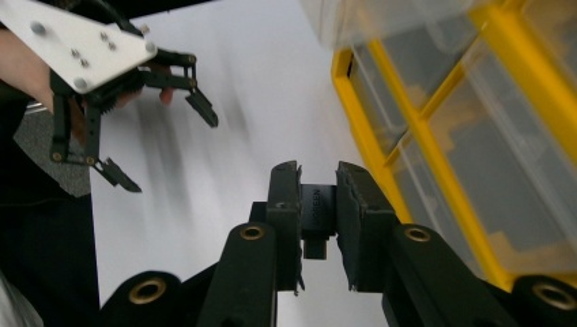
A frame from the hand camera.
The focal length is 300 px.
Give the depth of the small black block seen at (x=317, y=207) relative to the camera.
0.089 meters

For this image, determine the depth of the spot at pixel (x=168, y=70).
0.278 meters

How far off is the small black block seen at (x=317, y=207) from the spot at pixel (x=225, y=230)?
0.246 meters

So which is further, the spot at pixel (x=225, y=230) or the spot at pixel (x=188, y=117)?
the spot at pixel (x=188, y=117)

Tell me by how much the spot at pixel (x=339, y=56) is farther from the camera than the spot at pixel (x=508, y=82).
0.195 meters

